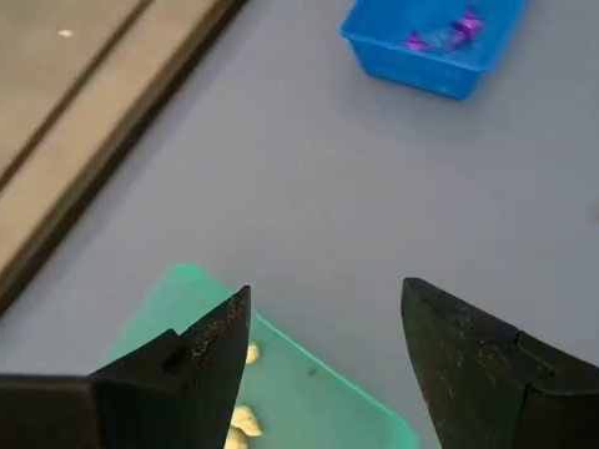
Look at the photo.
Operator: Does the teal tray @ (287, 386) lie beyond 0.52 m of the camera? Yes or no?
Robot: No.
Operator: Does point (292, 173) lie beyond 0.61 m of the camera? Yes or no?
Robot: No.
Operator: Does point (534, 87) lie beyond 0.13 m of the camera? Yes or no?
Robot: Yes.
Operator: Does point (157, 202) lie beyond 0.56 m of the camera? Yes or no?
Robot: No.
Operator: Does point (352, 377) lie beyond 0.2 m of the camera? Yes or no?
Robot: Yes.
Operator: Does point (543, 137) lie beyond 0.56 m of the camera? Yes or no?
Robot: No.
